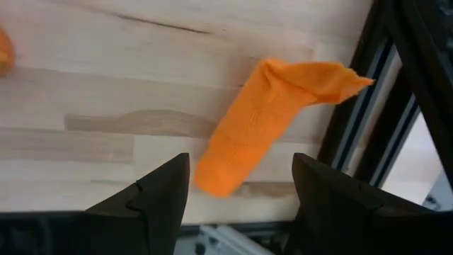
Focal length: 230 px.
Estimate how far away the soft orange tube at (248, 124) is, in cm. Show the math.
Real size ≈ 13.3 cm
Edge pixels: (195, 166), (329, 62)
Size in pixels = √((329 - 195)² + (166 - 62)²) = 170 px
Distance = focal length × real size / size in pixels = 230 × 13.3 / 170 = 18.0 cm
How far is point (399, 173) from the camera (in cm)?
27.4
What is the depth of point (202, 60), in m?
0.172
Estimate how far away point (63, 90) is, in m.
0.159
